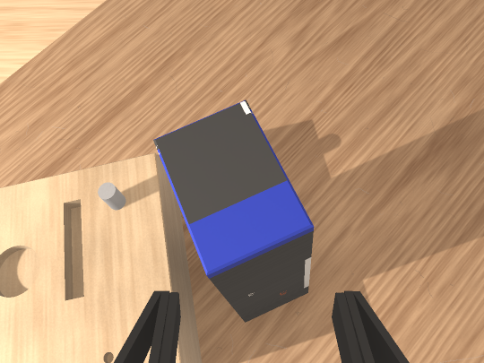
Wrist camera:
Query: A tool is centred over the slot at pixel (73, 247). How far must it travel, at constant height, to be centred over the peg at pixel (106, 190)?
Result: About 3.0 centimetres.
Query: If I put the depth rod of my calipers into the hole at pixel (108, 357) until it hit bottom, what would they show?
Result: About 0.4 centimetres.
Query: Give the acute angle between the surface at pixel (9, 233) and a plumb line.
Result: About 90°.
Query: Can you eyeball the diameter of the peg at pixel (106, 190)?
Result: About 0.9 centimetres.
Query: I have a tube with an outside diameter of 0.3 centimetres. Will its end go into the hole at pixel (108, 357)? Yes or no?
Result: Yes.
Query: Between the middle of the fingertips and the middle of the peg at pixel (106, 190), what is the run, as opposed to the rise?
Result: About 10.4 centimetres.
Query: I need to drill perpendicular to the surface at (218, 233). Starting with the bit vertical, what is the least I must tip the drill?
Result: About 0°.
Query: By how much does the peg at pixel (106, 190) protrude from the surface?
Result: About 1.5 centimetres.
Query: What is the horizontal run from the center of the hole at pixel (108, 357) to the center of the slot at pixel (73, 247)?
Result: About 5.5 centimetres.
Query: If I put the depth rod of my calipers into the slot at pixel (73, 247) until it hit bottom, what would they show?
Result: About 0.9 centimetres.
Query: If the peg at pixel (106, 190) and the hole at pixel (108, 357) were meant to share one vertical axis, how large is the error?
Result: About 7.3 centimetres.
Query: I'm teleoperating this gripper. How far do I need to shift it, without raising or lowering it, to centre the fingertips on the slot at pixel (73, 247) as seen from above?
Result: About 10.8 centimetres.
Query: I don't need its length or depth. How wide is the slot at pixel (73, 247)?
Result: About 0.9 centimetres.
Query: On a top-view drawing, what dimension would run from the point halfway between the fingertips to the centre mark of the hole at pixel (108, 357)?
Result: About 7.4 centimetres.
